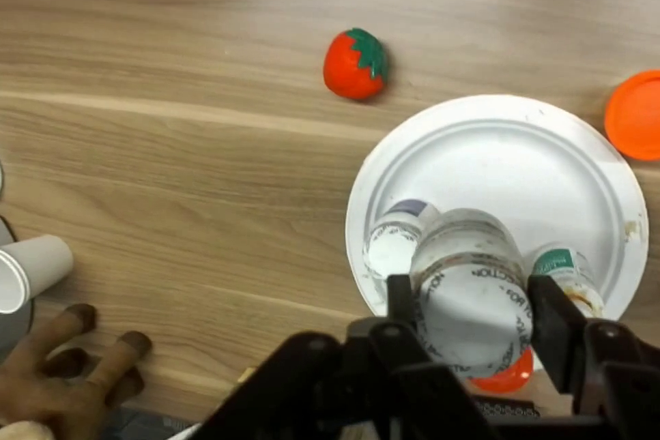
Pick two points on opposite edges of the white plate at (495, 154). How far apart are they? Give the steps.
True size ≈ 21.0 cm
Edges: (348, 203), (645, 209)
Apparent size = √((645 − 348)² + (209 − 203)²) = 297 px
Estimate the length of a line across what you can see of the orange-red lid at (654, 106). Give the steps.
True size ≈ 5.0 cm
Edges: (654, 70), (654, 159)
Apparent size = 159 − 70 = 89 px
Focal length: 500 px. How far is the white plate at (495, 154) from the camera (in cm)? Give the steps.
Depth = focal length × true size / apparent size = 500 × 21.0 / 297 = 35.4 cm
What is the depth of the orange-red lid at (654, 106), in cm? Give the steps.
Depth = focal length × true size / apparent size = 500 × 5.0 / 89 = 28.1 cm
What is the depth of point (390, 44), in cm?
36.3
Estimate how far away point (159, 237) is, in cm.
46.8
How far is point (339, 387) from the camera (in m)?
0.115
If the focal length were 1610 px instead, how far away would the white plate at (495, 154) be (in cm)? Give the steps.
Depth = focal length × true size / apparent size = 1610 × 21.0 / 297 = 113.8 cm
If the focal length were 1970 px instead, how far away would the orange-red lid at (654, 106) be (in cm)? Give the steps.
Depth = focal length × true size / apparent size = 1970 × 5.0 / 89 = 110.7 cm
